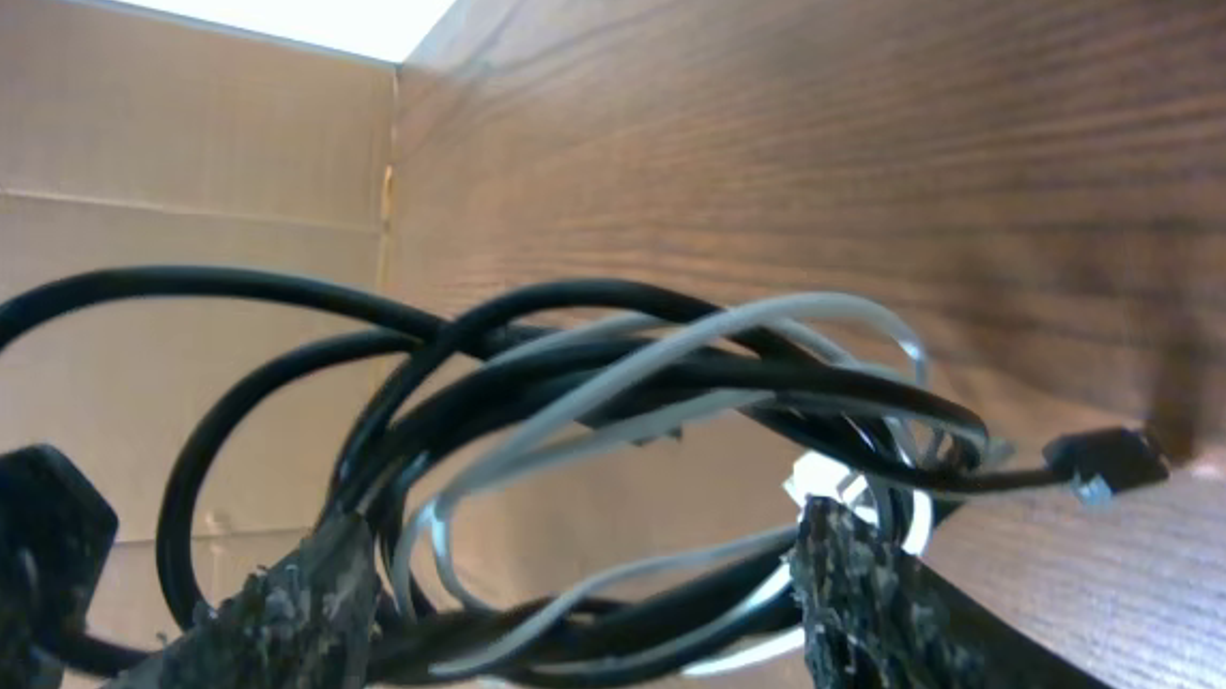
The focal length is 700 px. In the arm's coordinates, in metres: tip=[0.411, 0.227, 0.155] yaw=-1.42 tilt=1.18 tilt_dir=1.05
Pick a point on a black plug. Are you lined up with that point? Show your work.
Black plug: at (1109, 461)
Going straight down, the gripper lands at: (1151, 525)
Error right in the picture ≈ -0.001 m
Error up in the picture ≈ 0.016 m
Picture right, in the arm's axes = (cos(yaw), sin(yaw)) = (cos(-1.42), sin(-1.42)) = (0.150, -0.989)
Picture up, in the arm's axes = (-sin(yaw), cos(yaw)) = (0.989, 0.150)
Move = error right × picture right + error up × picture up = -0.001 × (0.150, -0.989) + 0.016 × (0.989, 0.150) = (0.016, 0.003) m
Target = tip + move = (0.411, 0.227) + (0.016, 0.003) = (0.427, 0.230) m
Length of the move = √(0.016² + 0.003²) = 0.016 m
Lined up (within 0.02 m)? 0.016 < 0.02, so yes
